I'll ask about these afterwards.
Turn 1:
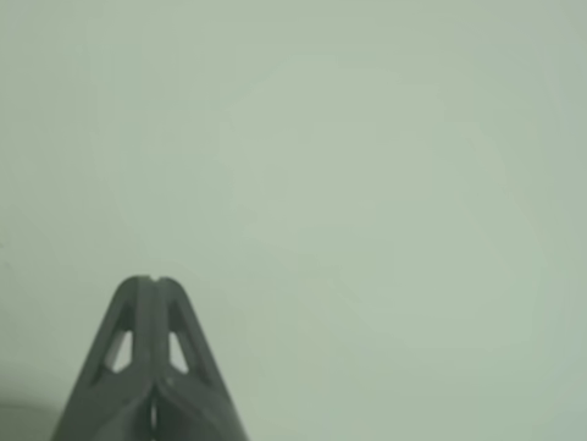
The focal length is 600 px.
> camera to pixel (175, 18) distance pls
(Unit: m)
roughly 0.549 meters
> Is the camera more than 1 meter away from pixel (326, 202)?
no
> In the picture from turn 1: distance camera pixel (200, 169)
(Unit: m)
roughly 0.617 meters
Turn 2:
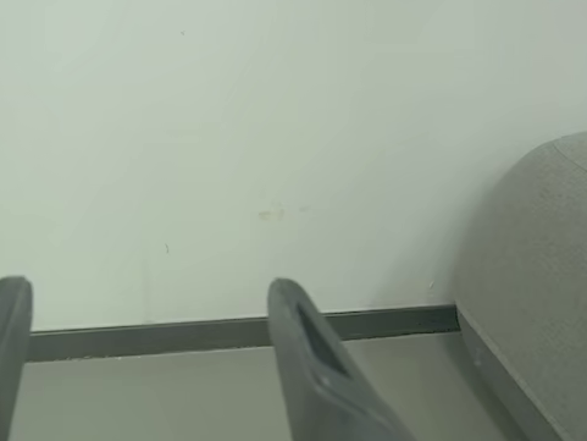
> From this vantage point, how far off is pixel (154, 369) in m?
roughly 0.766 meters
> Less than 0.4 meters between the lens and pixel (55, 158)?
no
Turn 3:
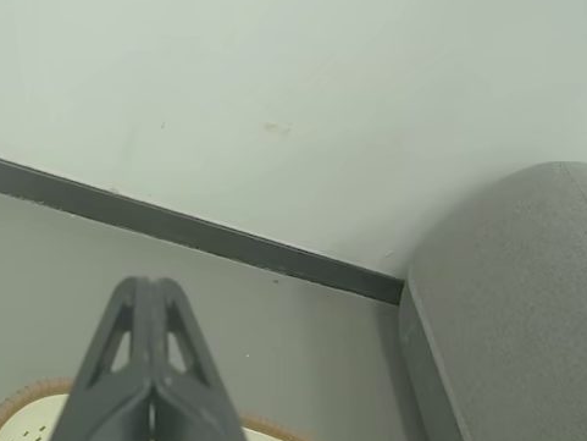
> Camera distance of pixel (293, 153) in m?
roughly 0.743 meters
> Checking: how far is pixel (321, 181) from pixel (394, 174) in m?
roughly 0.089 meters
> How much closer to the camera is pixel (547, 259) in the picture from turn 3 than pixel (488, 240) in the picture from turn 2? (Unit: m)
0.098 meters
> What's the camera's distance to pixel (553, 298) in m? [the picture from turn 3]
roughly 0.624 meters
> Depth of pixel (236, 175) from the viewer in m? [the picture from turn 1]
roughly 0.626 meters
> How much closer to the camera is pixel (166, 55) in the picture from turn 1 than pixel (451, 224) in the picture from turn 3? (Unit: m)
0.232 meters
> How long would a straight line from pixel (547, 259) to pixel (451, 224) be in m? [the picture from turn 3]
roughly 0.156 meters
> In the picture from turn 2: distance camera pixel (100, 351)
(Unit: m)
roughly 0.756 meters
